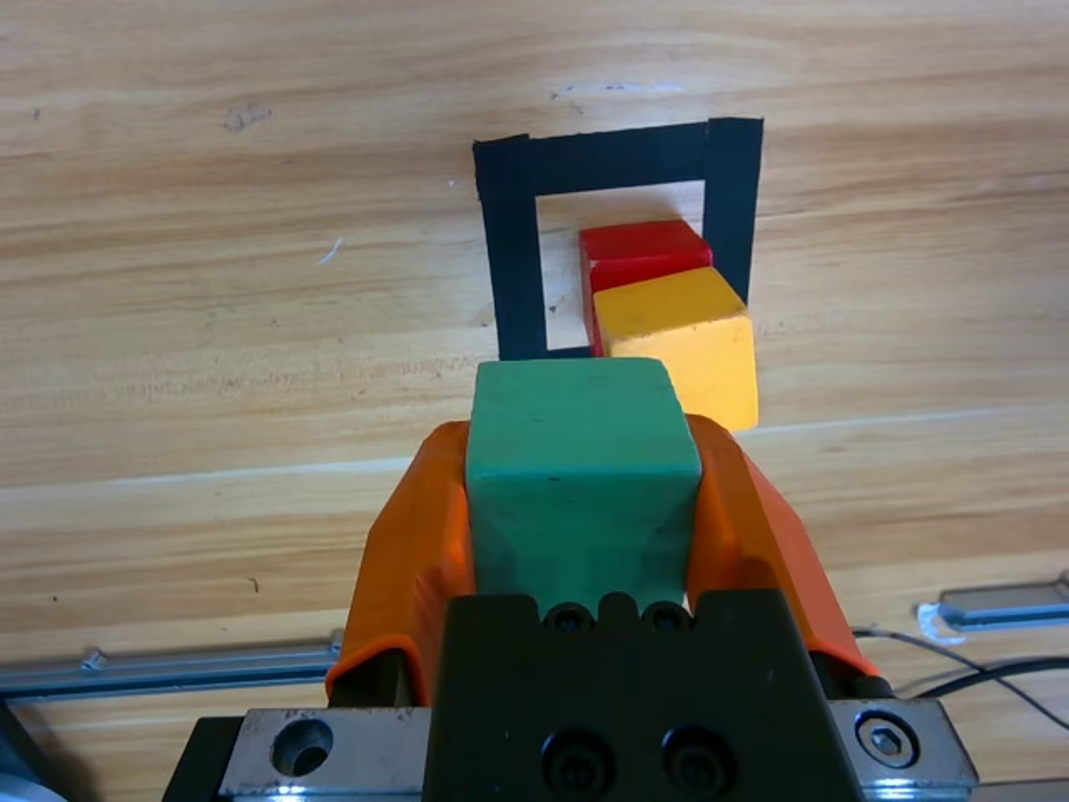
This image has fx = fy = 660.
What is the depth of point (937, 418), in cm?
29.3
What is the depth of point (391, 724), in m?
0.075
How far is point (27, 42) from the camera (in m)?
0.212
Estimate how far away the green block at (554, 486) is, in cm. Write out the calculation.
Actual size ≈ 4.0 cm
Opposite edges: (466, 486), (699, 486)
Apparent size = 699 - 466 = 233 px
Distance = focal length × actual size / apparent size = 660 × 4.0 / 233 = 11.3 cm
